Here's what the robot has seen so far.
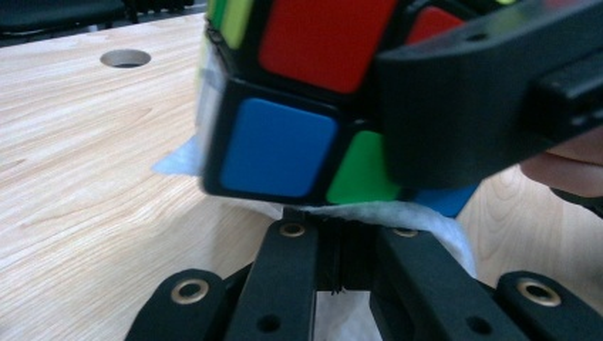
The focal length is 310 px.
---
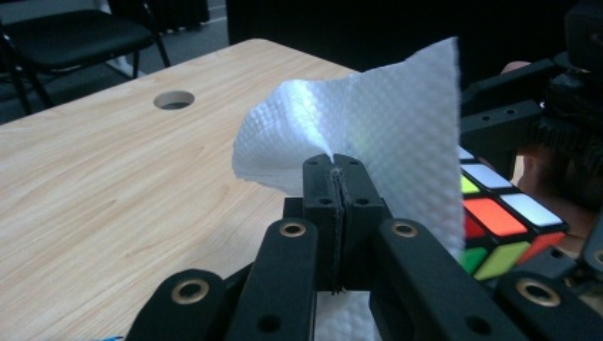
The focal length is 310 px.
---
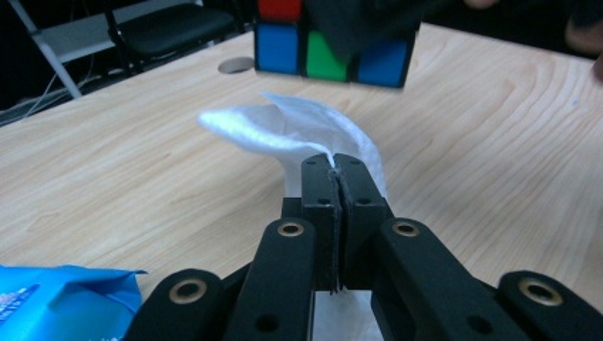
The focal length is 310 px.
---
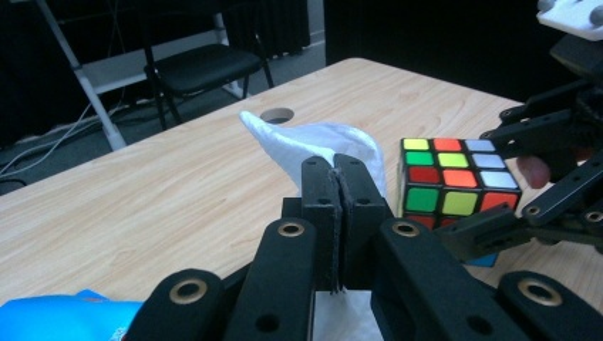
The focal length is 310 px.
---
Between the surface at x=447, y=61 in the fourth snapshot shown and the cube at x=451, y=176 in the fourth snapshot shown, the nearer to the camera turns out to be the cube at x=451, y=176 in the fourth snapshot shown.
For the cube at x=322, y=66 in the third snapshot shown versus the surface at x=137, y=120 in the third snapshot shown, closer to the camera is the cube at x=322, y=66 in the third snapshot shown.
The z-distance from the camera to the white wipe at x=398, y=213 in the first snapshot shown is 9 centimeters.
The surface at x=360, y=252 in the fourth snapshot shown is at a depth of 8 centimeters.
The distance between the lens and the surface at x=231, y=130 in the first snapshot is 6 centimeters.
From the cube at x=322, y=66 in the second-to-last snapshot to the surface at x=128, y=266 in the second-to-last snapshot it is 17 centimeters.
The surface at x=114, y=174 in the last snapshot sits 37 centimeters from the camera.
